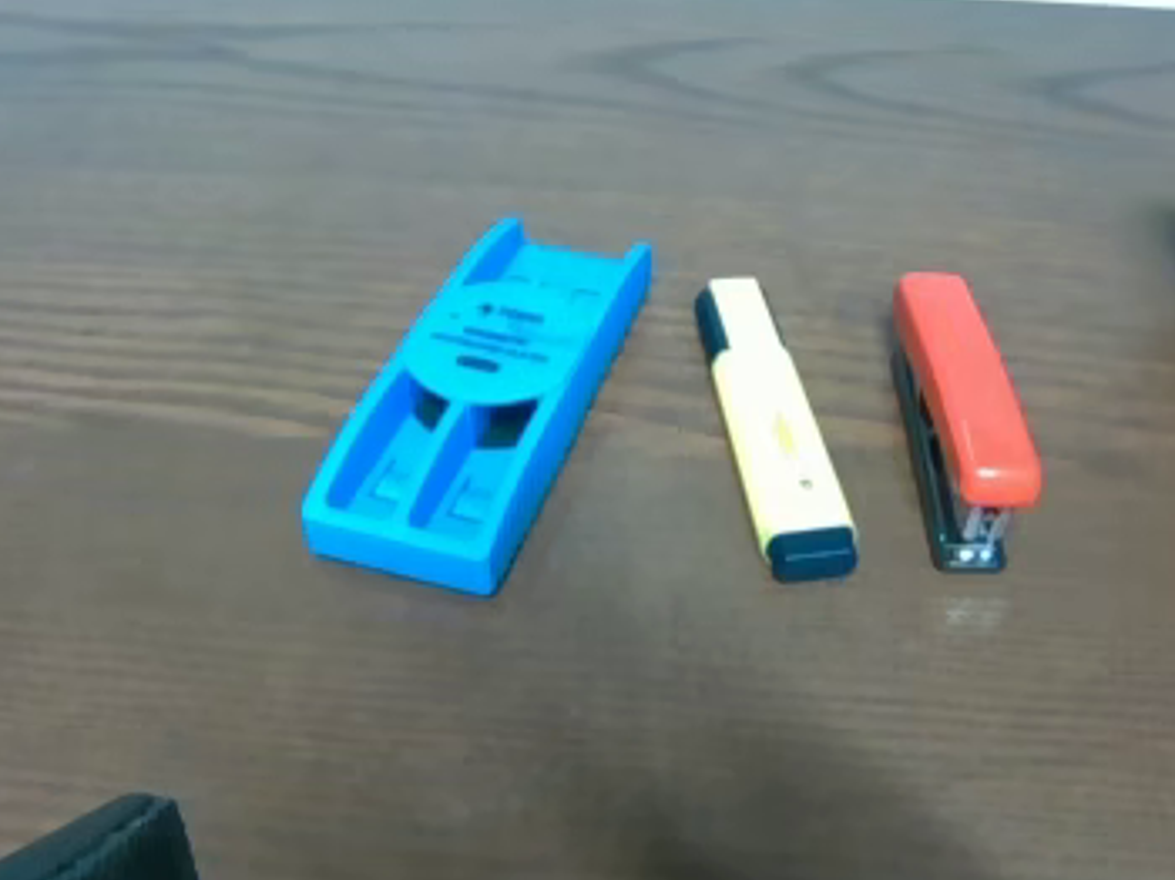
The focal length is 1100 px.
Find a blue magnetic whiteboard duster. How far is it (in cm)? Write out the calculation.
Location: (471, 408)
Edges: (395, 356), (569, 443)
Apparent size = √((569 - 395)² + (443 - 356)²) = 195 px
Physical size ≈ 5.5 cm
Distance = focal length · physical size / apparent size = 1100 · 5.5 / 195 = 31.0 cm
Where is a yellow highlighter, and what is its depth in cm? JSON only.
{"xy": [780, 451], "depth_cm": 30.4}
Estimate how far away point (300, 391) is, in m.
0.334
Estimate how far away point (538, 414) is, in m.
0.294
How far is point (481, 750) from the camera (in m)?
0.252
